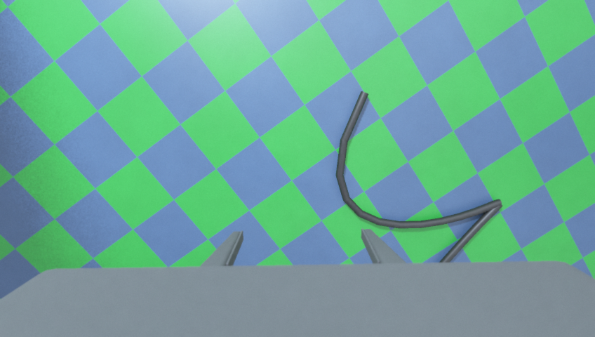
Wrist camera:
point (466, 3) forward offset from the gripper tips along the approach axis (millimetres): 129
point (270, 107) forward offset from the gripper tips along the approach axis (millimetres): 119
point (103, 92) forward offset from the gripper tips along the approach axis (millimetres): 112
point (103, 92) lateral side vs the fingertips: left
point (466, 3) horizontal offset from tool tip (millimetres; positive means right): 127
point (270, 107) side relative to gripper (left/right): left
